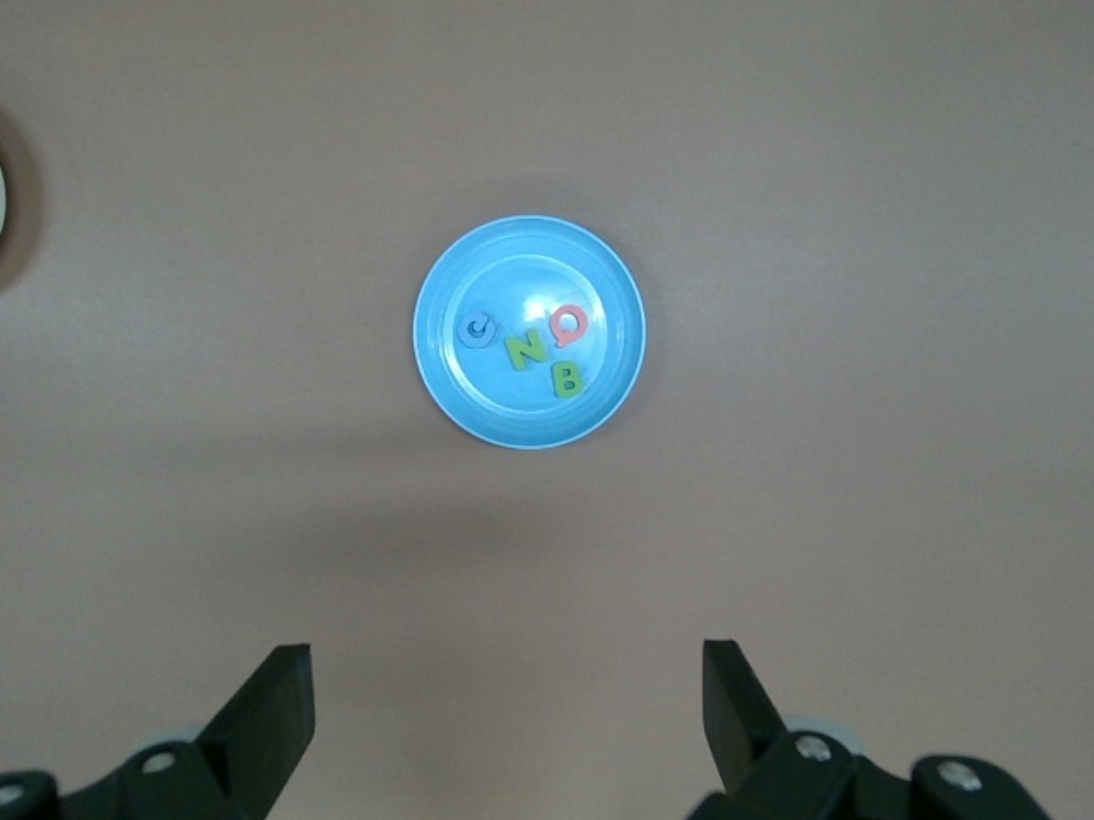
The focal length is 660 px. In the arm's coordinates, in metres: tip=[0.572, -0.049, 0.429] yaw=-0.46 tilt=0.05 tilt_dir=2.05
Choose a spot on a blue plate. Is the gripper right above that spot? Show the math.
Blue plate: at (530, 316)
Where the gripper would land: (554, 442)
Error right in the picture ≈ -0.020 m
Error up in the picture ≈ 0.107 m
Picture right, in the arm's axes = (cos(yaw), sin(yaw)) = (cos(-0.46), sin(-0.46)) = (0.896, -0.444)
Picture up, in the arm's axes = (-sin(yaw), cos(yaw)) = (0.444, 0.896)
Move = error right · picture right + error up · picture up = -0.020 · (0.896, -0.444) + 0.107 · (0.444, 0.896) = (0.030, 0.105) m
Goal = tip + move = (0.572, -0.049) + (0.030, 0.105) = (0.602, 0.056) m
Length of the move = √(0.030² + 0.105²) = 0.109 m
Lined up (within 0.02 m)? 0.109 ≥ 0.02, so no
